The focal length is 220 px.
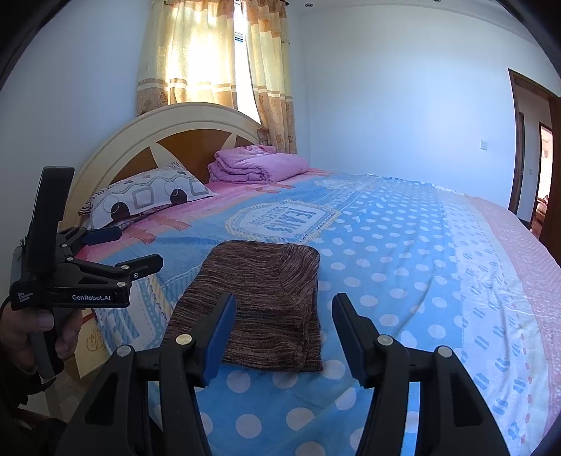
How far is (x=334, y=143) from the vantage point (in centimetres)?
230.2

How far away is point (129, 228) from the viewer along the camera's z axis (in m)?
0.642

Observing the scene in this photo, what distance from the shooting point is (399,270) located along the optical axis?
1.297 ft

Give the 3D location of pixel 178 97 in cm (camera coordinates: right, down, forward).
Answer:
(-64.0, -88.1, 98.6)

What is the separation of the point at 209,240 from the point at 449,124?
241.9 centimetres

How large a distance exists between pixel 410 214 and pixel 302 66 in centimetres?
237.2

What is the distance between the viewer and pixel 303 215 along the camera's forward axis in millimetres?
682

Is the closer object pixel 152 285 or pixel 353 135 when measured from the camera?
pixel 152 285

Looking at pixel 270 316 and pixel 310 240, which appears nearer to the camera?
pixel 270 316

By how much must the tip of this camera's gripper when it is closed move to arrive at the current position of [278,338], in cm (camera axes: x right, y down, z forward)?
(-0.7, 8.1, 11.5)

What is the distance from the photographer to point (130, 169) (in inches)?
34.56

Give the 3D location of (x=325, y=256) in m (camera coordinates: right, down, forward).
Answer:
(0.094, 0.033, 0.467)

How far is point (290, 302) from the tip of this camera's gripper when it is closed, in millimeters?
166

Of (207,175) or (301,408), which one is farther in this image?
(207,175)

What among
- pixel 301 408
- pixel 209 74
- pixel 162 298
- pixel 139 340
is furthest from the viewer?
pixel 209 74

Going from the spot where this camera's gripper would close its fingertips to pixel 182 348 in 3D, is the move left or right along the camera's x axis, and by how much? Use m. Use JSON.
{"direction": "left", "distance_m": 0.040}

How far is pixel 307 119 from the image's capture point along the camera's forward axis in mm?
2268

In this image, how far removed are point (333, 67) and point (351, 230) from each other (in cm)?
240.1

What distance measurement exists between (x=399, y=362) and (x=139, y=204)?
2.867 ft

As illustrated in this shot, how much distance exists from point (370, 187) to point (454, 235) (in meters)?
0.596

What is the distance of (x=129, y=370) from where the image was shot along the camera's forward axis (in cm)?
5.1

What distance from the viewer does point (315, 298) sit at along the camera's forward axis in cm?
30.9

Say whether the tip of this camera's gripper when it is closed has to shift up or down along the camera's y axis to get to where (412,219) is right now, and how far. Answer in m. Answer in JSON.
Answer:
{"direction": "up", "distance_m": 0.110}

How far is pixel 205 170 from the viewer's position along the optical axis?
50.96 inches

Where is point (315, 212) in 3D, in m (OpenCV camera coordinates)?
(0.105, -0.095, 0.696)

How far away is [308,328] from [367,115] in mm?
2416

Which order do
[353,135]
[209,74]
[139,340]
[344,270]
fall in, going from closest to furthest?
[139,340]
[344,270]
[209,74]
[353,135]
